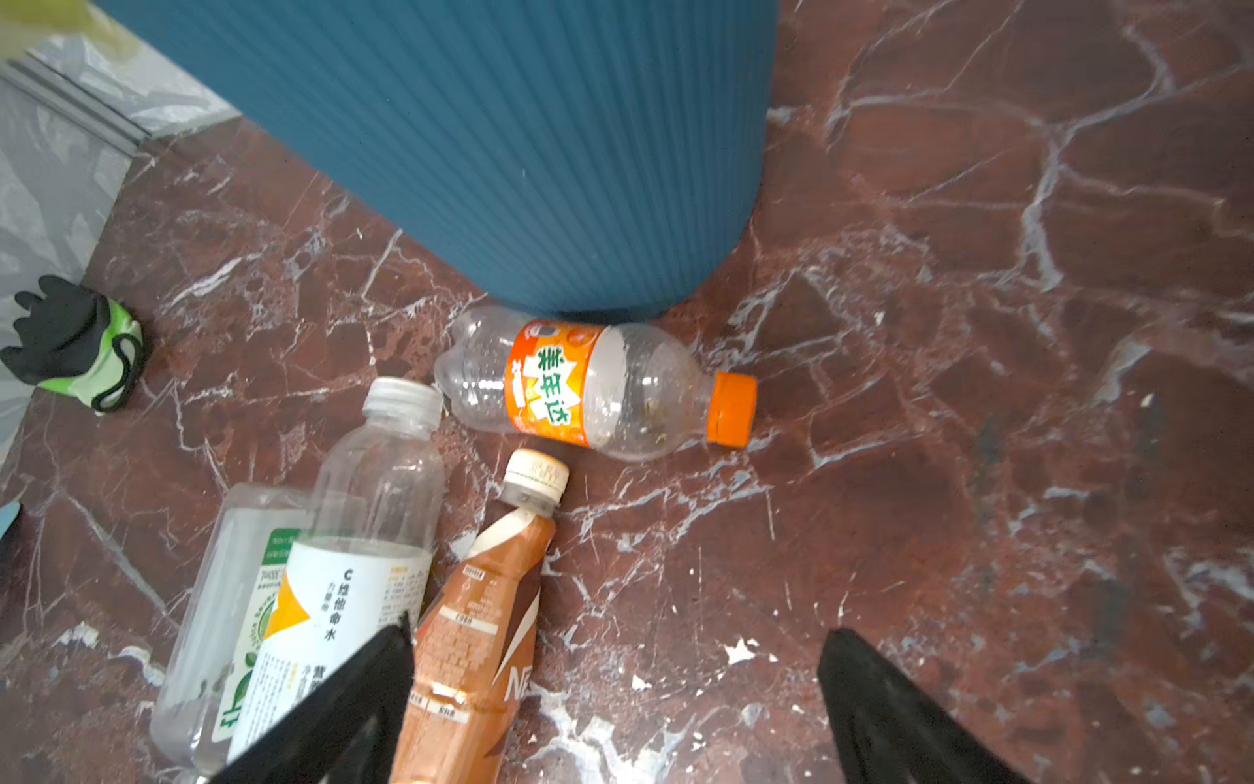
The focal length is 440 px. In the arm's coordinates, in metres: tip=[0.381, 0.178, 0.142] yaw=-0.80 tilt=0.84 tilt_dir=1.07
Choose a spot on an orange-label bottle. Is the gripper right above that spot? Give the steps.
Orange-label bottle: pixel (546, 371)
Where the gripper would land: (694, 594)
Offset right in the picture: about -0.052 m
Offset up in the picture: about 0.092 m
Picture right, in the arm's axes = (cos(yaw), sin(yaw)) = (cos(-0.80), sin(-0.80)) = (0.697, -0.717)
Picture up, in the arm's axes = (-sin(yaw), cos(yaw)) = (0.717, 0.697)
Move = offset right * picture right + offset up * picture up = -0.052 * (0.697, -0.717) + 0.092 * (0.717, 0.697) = (0.030, 0.101) m
Target = tip + move = (0.381, 0.178) + (0.030, 0.101) = (0.411, 0.279) m
Length of the move = sqrt(0.030^2 + 0.101^2) = 0.105 m
Lined up (within 0.02 m)? 0.105 >= 0.02, so no
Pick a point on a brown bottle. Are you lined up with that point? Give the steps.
Brown bottle: pixel (477, 627)
Where the gripper would land: (694, 594)
Offset right in the picture: about -0.087 m
Offset up in the picture: about -0.009 m
Picture right, in the arm's axes = (cos(yaw), sin(yaw)) = (cos(-0.80), sin(-0.80)) = (0.697, -0.717)
Picture up, in the arm's axes = (-sin(yaw), cos(yaw)) = (0.717, 0.697)
Move = offset right * picture right + offset up * picture up = -0.087 * (0.697, -0.717) + (-0.009) * (0.717, 0.697) = (-0.067, 0.056) m
Target = tip + move = (0.381, 0.178) + (-0.067, 0.056) = (0.314, 0.234) m
Length of the move = sqrt((-0.067)^2 + 0.056^2) = 0.087 m
Lined up (within 0.02 m)? 0.087 >= 0.02, so no
